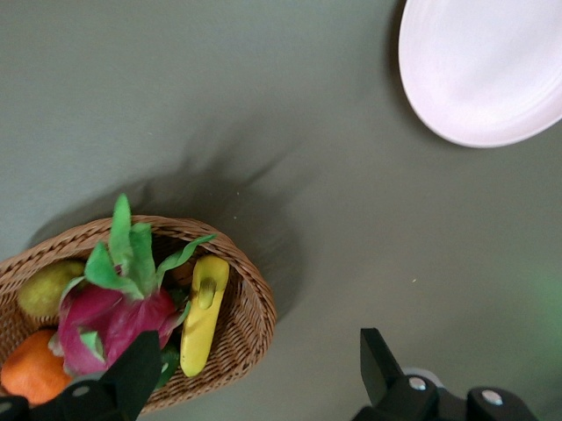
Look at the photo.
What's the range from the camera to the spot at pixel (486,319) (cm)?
around 46.0 cm
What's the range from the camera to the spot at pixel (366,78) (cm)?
around 31.8 cm
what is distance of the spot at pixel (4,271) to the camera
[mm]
around 312 mm
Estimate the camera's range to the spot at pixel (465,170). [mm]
around 364 mm
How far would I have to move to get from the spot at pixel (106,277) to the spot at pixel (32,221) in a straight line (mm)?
around 197 mm
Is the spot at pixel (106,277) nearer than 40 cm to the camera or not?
yes
